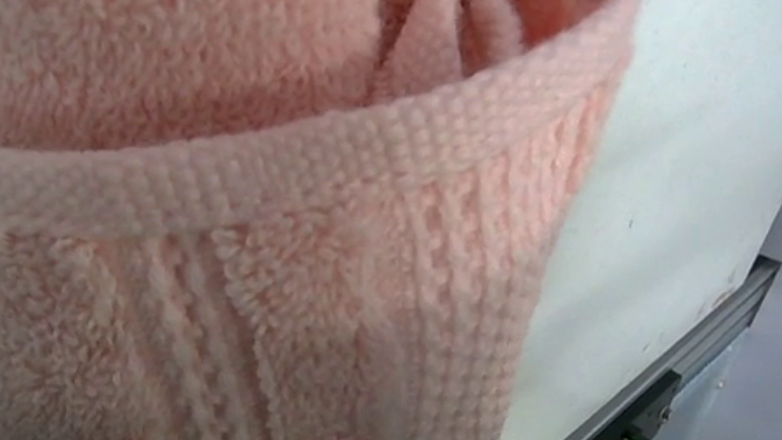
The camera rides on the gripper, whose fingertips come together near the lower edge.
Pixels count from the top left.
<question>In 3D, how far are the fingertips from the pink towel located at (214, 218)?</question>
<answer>8.9 cm</answer>
